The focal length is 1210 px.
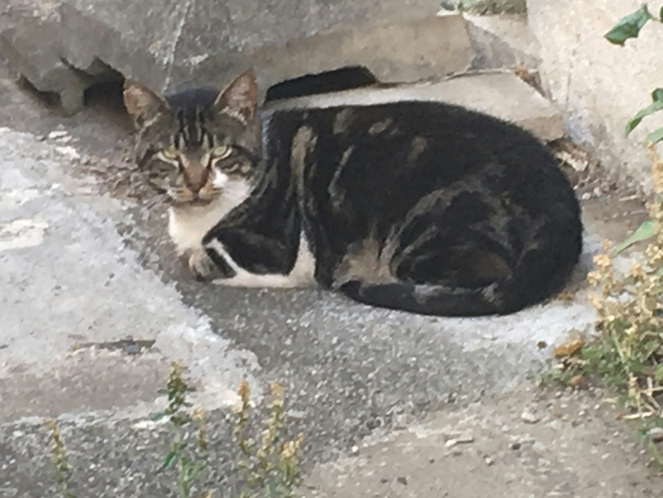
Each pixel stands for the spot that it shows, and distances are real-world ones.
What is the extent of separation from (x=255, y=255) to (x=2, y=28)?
2480mm

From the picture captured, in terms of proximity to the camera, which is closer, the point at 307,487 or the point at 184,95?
the point at 307,487

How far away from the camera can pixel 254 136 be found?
3547mm

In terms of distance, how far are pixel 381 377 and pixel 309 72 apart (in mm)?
1539

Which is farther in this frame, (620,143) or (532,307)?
(620,143)

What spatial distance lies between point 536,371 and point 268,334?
718 mm

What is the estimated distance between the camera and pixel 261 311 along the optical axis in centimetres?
332

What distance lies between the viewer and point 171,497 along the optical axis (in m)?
2.50

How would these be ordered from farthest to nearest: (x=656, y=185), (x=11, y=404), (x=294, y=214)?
(x=294, y=214) > (x=11, y=404) > (x=656, y=185)

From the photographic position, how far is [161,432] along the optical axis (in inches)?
107

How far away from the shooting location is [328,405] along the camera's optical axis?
2.83 meters

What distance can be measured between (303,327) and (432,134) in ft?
2.30

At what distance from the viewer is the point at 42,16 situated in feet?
16.3

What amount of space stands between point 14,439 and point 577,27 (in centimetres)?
242

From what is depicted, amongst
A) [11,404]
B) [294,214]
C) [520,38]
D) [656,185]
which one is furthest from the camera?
[520,38]

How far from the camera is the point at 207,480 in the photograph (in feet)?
8.36

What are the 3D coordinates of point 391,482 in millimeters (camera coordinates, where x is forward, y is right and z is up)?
(2520, 125, -484)

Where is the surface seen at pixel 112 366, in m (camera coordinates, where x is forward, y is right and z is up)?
(3.05, -0.55, -0.30)

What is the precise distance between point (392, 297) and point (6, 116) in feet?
7.00

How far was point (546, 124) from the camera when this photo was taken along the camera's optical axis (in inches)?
161

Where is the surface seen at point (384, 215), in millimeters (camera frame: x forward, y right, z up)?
(3465, 152, 96)

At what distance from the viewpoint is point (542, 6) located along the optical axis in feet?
14.2

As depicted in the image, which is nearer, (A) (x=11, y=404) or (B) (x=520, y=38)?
(A) (x=11, y=404)
